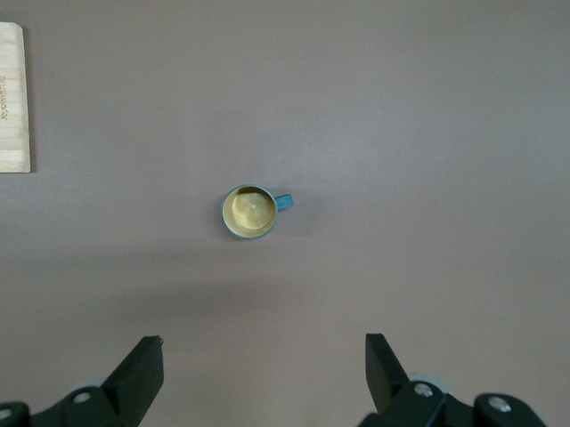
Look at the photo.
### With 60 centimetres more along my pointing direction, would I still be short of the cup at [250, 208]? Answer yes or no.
no

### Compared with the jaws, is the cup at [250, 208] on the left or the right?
left

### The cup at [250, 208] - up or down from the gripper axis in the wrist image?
up

